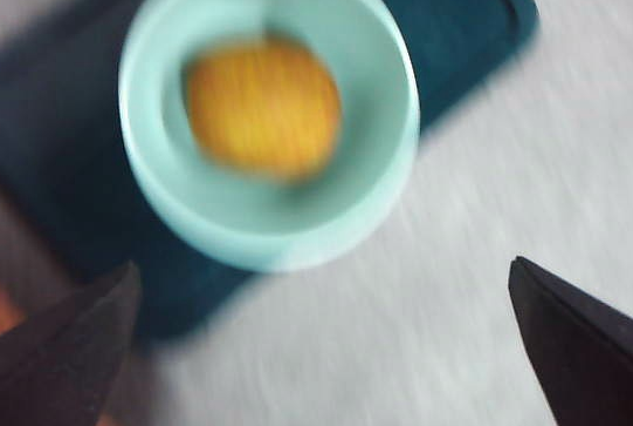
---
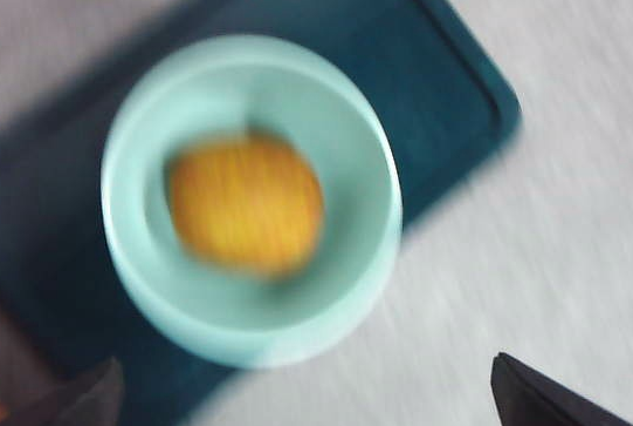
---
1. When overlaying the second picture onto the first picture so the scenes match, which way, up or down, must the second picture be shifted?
Up
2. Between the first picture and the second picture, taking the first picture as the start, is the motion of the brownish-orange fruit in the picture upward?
No
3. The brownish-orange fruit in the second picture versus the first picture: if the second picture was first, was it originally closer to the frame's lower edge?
Yes
